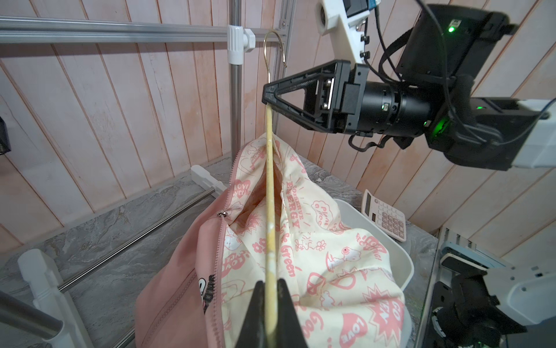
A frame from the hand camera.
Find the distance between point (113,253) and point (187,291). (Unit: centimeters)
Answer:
roughly 27.9 cm
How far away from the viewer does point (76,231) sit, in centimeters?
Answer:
The depth is 46.0 cm.
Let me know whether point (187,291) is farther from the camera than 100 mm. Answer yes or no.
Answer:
yes
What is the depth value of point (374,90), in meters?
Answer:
It's 0.211 m away.
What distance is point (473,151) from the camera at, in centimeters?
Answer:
It's roughly 20.6 cm from the lens.
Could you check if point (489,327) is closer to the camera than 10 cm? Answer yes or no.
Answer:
no
